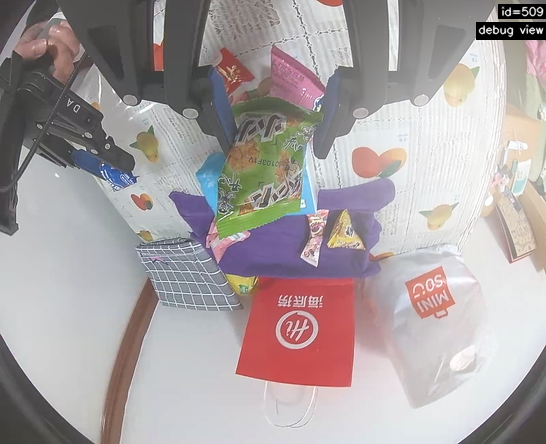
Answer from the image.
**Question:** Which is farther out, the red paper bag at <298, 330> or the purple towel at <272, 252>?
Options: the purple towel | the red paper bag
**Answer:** the purple towel

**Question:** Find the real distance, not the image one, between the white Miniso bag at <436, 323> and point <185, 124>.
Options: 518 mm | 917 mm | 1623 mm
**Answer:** 518 mm

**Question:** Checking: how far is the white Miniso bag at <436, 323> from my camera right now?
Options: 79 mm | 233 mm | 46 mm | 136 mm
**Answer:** 233 mm

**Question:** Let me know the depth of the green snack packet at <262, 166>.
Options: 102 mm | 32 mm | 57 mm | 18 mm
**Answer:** 102 mm

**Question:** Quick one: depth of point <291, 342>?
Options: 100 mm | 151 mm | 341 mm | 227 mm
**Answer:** 341 mm

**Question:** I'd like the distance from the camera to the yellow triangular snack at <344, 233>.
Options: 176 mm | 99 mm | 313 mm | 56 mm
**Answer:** 313 mm

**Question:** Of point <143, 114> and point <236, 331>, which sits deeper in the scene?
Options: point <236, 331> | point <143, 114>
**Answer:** point <236, 331>

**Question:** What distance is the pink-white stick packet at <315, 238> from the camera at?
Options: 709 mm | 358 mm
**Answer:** 358 mm

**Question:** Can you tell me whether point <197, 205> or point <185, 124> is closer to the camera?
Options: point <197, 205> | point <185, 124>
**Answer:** point <185, 124>

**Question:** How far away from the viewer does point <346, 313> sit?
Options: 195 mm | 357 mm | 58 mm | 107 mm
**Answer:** 357 mm

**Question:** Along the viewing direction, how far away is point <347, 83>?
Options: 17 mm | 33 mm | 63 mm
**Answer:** 63 mm

